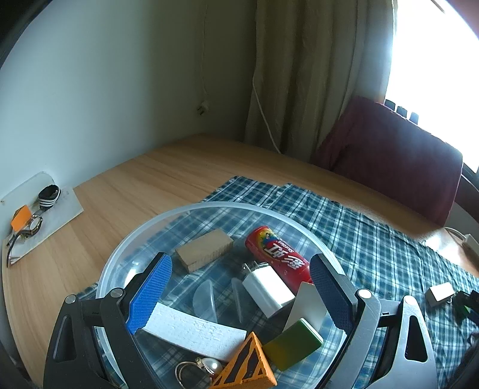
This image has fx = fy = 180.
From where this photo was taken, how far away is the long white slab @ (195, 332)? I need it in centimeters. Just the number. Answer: 11.1
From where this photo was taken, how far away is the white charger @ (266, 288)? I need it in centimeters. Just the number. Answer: 13.9
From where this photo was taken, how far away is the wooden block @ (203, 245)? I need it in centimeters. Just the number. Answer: 18.8
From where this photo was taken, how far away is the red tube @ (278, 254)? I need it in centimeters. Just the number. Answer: 17.0
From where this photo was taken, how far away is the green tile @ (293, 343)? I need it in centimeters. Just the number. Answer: 9.6
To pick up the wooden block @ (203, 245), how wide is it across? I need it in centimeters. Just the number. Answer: 3.0
